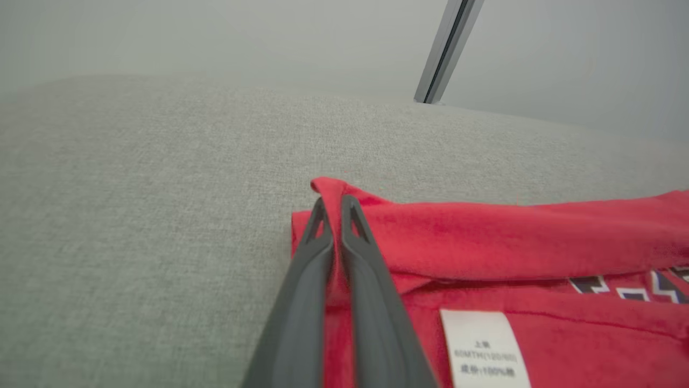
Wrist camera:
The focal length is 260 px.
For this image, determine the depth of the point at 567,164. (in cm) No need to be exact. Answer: 24 centimeters
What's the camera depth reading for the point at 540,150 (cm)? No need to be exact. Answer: 26 centimeters
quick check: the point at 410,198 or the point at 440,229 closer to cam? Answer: The point at 440,229
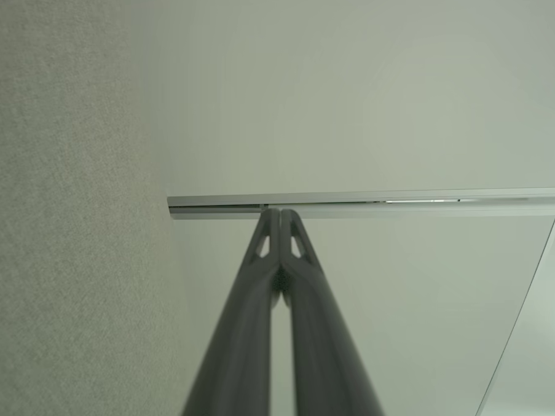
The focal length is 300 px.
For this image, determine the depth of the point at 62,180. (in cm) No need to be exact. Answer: 22 centimeters
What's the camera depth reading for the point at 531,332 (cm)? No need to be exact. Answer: 95 centimeters
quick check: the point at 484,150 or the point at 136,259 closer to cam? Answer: The point at 136,259
